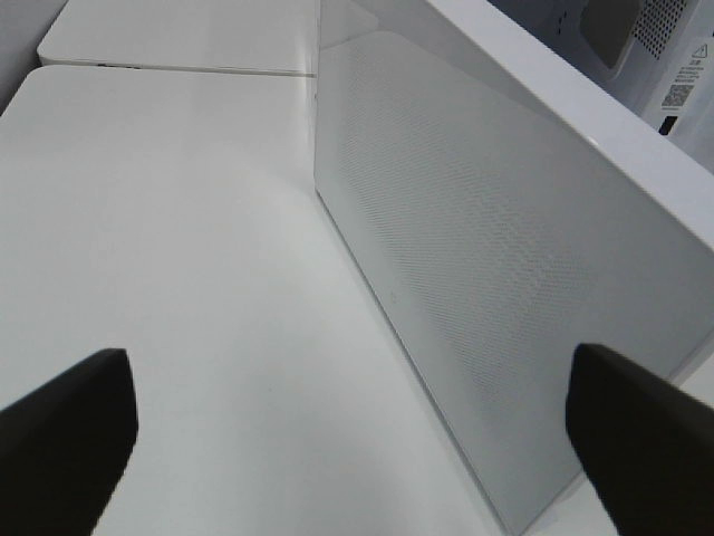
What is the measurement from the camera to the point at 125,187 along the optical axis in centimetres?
52.8

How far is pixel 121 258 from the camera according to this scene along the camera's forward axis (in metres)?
0.467

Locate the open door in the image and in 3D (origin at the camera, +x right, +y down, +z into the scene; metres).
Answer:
(480,278), at (0.066, 0.018, 0.290)

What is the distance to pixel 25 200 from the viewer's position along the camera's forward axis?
1.660ft

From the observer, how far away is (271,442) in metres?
0.368

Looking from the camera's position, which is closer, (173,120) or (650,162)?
(650,162)

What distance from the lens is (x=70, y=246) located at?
0.473 metres

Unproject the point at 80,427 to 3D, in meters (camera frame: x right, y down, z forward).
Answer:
(-0.048, 0.032, 0.098)

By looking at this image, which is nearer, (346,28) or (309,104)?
(346,28)

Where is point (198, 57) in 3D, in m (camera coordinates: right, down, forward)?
(-0.197, -0.234, 0.698)

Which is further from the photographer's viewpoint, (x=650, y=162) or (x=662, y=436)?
(x=650, y=162)

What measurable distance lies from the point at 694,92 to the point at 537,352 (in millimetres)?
317

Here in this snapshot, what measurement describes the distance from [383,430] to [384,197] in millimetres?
160

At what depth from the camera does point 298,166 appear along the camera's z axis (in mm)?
565

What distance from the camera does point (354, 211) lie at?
0.450 m

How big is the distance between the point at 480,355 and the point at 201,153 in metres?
0.378

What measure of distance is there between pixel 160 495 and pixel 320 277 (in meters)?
0.199

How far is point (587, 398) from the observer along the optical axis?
4.46 inches
